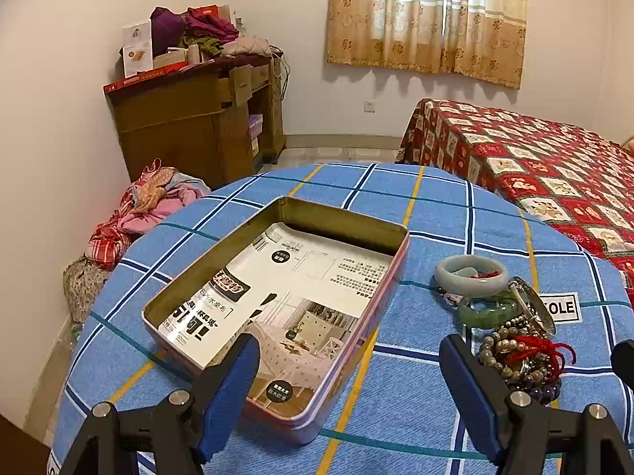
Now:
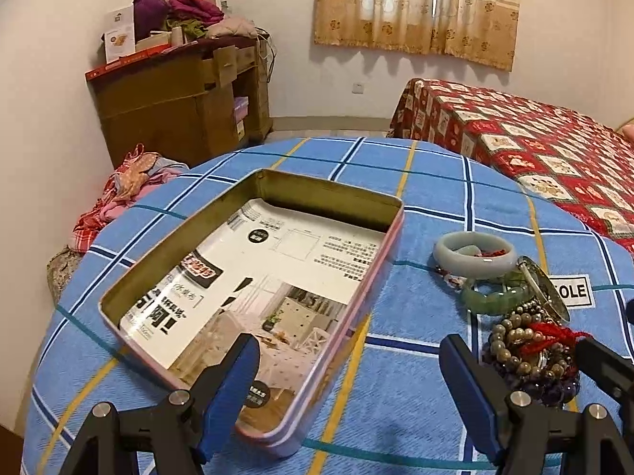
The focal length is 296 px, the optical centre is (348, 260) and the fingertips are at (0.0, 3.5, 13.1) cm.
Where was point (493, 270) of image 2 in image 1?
[487, 290]
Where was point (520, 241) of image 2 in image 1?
[515, 262]
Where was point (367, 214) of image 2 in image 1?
[376, 239]
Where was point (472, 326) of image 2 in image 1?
[466, 338]
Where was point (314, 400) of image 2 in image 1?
[329, 397]
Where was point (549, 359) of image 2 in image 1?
[534, 367]
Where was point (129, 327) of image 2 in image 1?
[168, 334]
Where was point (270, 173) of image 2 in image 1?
[290, 200]
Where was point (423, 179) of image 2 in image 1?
[429, 206]
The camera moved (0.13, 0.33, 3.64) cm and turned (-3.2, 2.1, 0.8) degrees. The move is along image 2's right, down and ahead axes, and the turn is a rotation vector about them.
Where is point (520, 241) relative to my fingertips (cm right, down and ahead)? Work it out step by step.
Same point in image 1: (515, 262)
Lens distortion: noticeable, but triangulation still works here
With the camera's turn undone = (515, 262) rotated by (3.2, -2.1, -0.8) degrees = (501, 243)
Shift in x = 501 - 520 = -19 px
Pixels from centre = 501 - 348 = 153 px
Depth = (focal length * move right - pixels from centre * move ahead) / shift = (296 * 0.13 - 153 * 3.64) / (-19) = (38.48 - 556.92) / (-19) = -518.44 / (-19) = 27.3 cm
Right of the camera ~ 18.1 cm
Down from the camera ~ -2.0 cm
From the fingertips = (right, down, depth) - fingertips = (18.1, -2.0, 27.3) - (0.0, 3.5, 13.1) = (18.1, -5.5, 14.2) cm
If I closed now, would that point be between the fingertips? no
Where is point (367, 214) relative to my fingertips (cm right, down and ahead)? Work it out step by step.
Same point in image 1: (376, 239)
Lens distortion: small
With the camera's turn undone = (376, 239) rotated by (3.2, -2.1, -0.8) degrees = (365, 222)
Shift in y = 222 - 214 = 8 px, too small to triangulate
Depth ~ 25.5 cm
Right of the camera = (x - centre x) * depth / focal length = (367 - 348) * 25.5 / 296 = 1.6 cm
Down from the camera = (y - centre y) * depth / focal length = (214 - 260) * 25.5 / 296 = -4.0 cm
From the fingertips = (right, down, depth) - fingertips = (1.6, -4.0, 25.5) - (0.0, 3.5, 13.1) = (1.6, -7.5, 12.4) cm
If I closed now, would that point be between the fingertips? no
